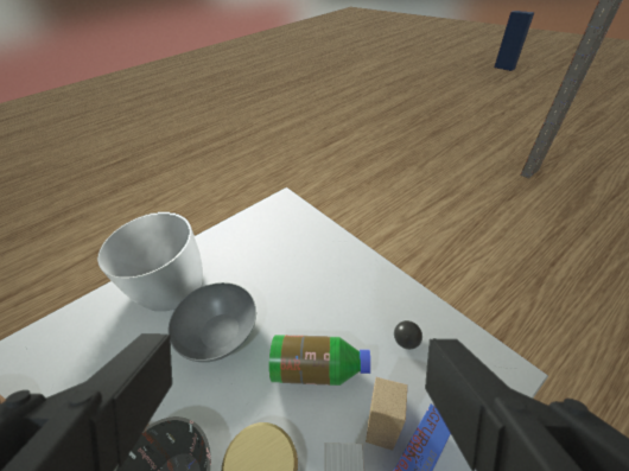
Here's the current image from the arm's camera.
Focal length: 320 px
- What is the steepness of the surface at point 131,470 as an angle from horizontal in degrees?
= 67
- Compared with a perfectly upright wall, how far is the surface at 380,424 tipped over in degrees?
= 0
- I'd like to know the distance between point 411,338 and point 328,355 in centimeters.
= 12.1
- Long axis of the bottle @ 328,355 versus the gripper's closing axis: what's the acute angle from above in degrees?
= 4
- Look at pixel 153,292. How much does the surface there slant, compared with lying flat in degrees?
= 86
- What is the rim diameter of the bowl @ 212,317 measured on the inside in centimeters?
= 12.8
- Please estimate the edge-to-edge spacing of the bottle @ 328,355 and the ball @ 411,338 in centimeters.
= 4.5
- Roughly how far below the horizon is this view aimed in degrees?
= 45
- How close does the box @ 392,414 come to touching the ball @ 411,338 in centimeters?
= 8.8
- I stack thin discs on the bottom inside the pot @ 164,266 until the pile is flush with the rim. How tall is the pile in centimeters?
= 11.0
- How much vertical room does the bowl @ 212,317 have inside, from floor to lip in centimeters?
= 4.0
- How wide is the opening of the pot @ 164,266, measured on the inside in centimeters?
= 13.9
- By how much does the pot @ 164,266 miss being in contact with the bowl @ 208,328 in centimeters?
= 1.3
